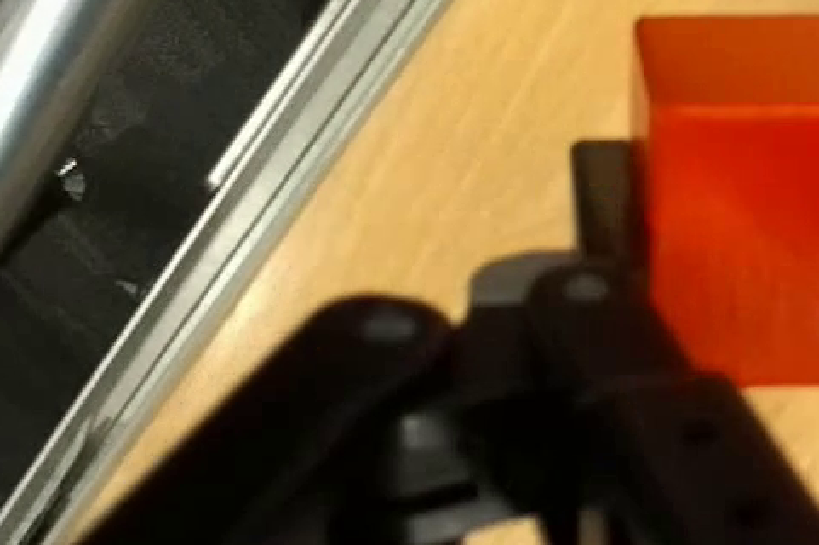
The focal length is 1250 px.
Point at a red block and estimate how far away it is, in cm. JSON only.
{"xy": [813, 237], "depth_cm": 14.1}
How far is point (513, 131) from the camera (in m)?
0.205
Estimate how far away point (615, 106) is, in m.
0.203
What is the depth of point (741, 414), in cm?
9.8
